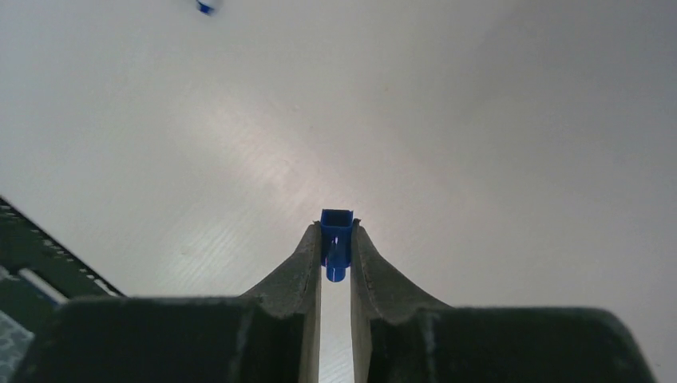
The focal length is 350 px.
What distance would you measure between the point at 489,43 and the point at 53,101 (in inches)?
11.18

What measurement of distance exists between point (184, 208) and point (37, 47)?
0.456ft

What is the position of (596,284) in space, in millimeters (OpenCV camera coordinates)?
(162, 59, 217)

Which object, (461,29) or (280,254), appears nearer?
(461,29)

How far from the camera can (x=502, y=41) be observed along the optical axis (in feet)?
0.57

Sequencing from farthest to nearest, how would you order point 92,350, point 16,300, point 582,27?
1. point 16,300
2. point 582,27
3. point 92,350

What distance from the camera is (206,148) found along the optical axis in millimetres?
229

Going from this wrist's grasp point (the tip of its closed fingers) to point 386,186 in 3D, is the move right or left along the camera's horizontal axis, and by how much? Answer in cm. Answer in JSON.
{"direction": "right", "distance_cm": 3.0}

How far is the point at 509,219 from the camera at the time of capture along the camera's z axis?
210 mm

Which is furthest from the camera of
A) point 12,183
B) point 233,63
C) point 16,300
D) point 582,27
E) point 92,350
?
point 16,300

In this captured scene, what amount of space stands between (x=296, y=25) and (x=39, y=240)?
286 millimetres

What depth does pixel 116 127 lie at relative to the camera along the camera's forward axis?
23.6 cm

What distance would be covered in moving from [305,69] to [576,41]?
141mm

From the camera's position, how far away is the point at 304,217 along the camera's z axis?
23.6cm

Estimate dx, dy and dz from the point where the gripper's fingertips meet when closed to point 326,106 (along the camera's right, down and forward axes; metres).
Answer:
(-0.007, -0.067, 0.055)

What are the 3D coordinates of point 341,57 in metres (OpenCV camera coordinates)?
(0.000, -0.075, 0.192)

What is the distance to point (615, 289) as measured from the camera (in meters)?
0.21

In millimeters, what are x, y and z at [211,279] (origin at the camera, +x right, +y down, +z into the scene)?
(-104, 70, 274)

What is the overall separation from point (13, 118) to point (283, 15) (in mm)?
220

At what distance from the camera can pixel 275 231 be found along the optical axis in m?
0.24

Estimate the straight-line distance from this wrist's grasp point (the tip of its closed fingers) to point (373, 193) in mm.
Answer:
76

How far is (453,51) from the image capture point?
0.18 metres

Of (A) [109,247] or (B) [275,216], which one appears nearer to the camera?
(B) [275,216]

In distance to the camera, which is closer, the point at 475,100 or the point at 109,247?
the point at 475,100

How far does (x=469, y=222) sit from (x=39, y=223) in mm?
340

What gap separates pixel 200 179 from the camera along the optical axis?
240 mm

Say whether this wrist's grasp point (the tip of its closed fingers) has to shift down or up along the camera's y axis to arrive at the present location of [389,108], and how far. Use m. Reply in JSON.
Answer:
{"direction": "up", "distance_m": 0.065}
